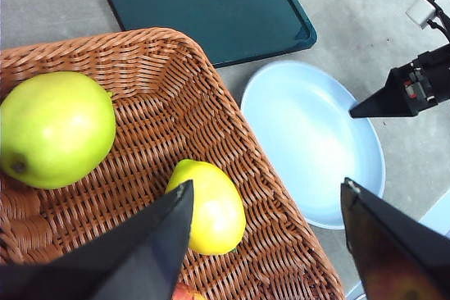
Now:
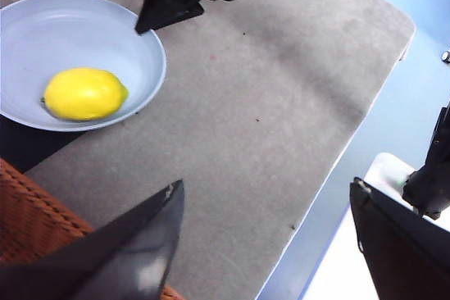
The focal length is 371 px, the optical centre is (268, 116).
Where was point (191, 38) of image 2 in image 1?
[344, 22]
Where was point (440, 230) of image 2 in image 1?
on the gripper
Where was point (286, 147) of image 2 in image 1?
[404, 160]
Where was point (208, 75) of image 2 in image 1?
[352, 61]
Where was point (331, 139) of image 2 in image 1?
[442, 173]
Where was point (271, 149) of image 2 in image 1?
[392, 156]
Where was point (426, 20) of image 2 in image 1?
out of view
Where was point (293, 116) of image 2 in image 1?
[414, 135]
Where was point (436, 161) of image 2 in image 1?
out of view
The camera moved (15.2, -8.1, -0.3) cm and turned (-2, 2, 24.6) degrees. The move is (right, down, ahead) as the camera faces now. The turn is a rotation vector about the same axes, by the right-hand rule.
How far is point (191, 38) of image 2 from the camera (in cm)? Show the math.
Same point in image 1: (344, 22)
Lens distortion: small
With the camera's turn undone = (344, 22) rotated by (2, -2, -24.6) degrees = (283, -12)
Parallax in x = 283 - 191 = 92 px
Pixels from centre = 283 - 268 = 15 px
Depth = (focal length * move right - pixels from centre * move ahead) / parallax = (371 * 15.2 - 15 * (-0.3)) / 92 = (5639.2 - (-4.5)) / 92 = 5643.7 / 92 = 61.3 cm
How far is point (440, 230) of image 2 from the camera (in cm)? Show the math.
Same point in image 1: it moves with the camera, so can't triangulate
Depth by eye ~ 9.3 cm
